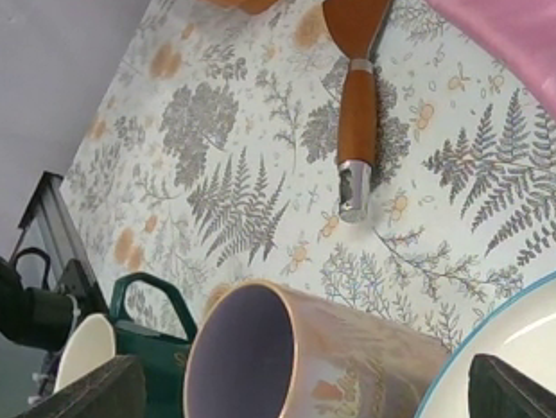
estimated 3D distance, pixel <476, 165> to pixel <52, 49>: 27 in
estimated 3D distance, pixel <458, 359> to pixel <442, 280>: 4 in
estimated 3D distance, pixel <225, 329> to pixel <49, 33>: 27 in
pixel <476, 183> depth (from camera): 16 in
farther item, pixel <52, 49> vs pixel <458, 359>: pixel <52, 49>
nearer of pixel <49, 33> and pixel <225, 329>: pixel <225, 329>
